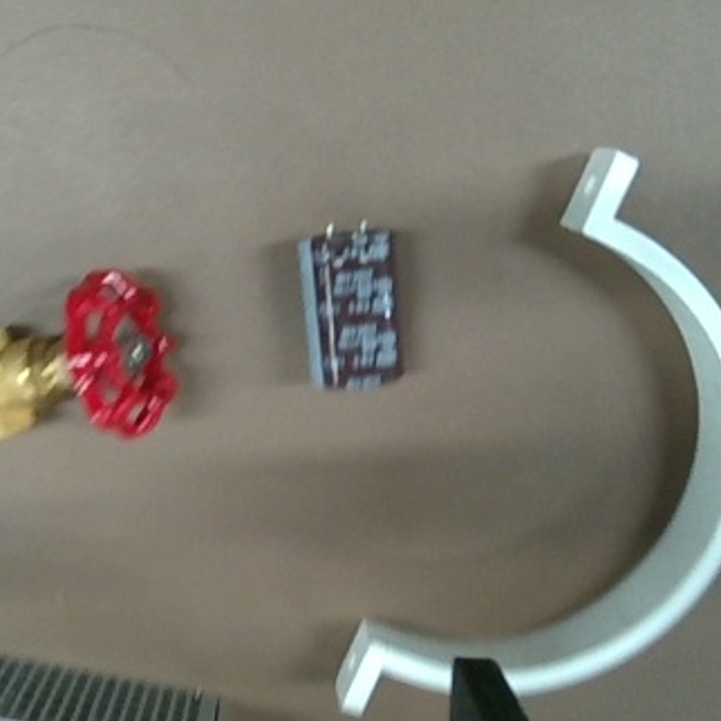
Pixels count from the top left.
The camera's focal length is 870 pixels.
Input: In a mirror-image copy of this photo, is the dark electrolytic capacitor to the right or left of the red valve near (115, 345)?
Output: Left
Input: Which way, leftward or rightward in the camera's view, must the red valve near (115, 345) be slid to knock into the dark electrolytic capacitor?
Output: Rightward
Input: Which side of the image centre has room free of the red-handled brass valve near (10, 372), right or left?
Output: Right
